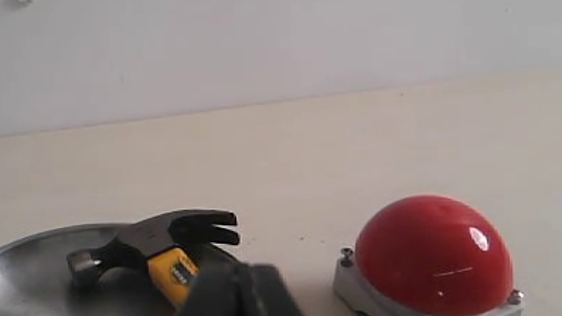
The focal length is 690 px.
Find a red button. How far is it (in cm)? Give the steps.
Pixel: (429, 252)
Edges: (356, 255), (508, 255)
Size in the image = 508 − 356 = 152 px
Physical size ≈ 8.4 cm
Depth = focal length × physical size ÷ size in the image = 690 × 8.4 ÷ 152 = 38.1 cm
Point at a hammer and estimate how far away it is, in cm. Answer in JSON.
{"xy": [150, 245], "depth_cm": 44.0}
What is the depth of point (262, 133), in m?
0.663
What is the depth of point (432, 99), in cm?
76.4
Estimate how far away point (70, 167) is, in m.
0.583
